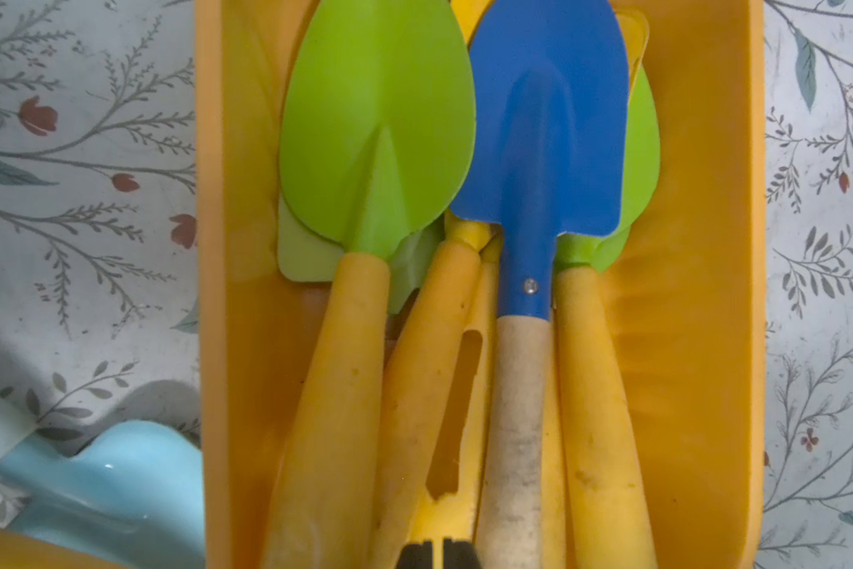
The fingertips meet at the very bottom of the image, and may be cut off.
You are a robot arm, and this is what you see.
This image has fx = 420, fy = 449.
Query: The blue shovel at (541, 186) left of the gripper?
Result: No.
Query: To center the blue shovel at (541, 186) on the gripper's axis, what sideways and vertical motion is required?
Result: Right: 38 millimetres, up: 65 millimetres.
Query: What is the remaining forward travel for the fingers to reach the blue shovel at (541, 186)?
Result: 84 millimetres.
